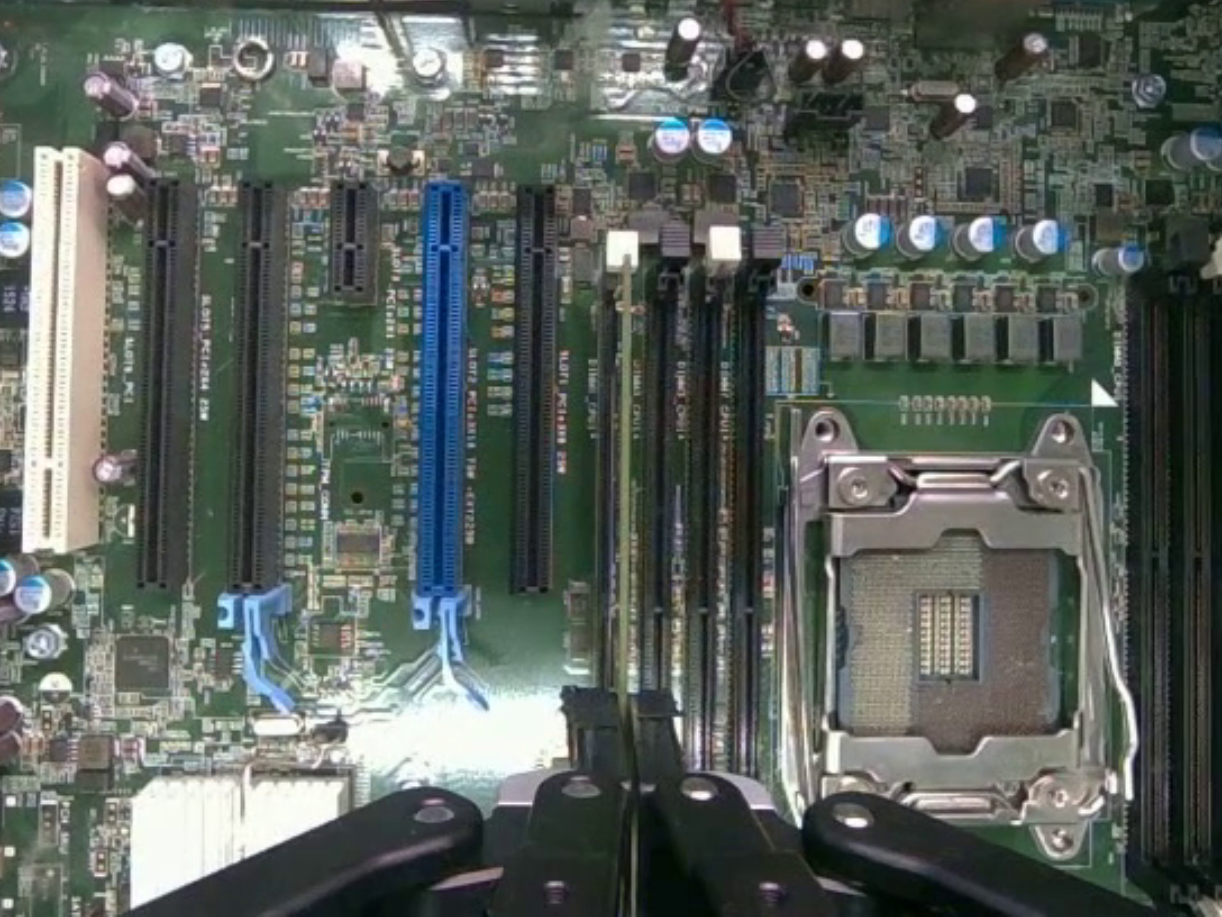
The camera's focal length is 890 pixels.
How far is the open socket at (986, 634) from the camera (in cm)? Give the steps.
True span ≈ 7.8 cm
Endpoints: (779, 630), (1114, 637)
Span in the image = √((1114 - 779)² + (637 - 630)²) = 335 px
Depth = focal length · true span / span in the image = 890 · 7.8 / 335 = 20.7 cm
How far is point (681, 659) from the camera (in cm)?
19.9
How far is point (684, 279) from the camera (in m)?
0.196
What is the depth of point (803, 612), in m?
0.200
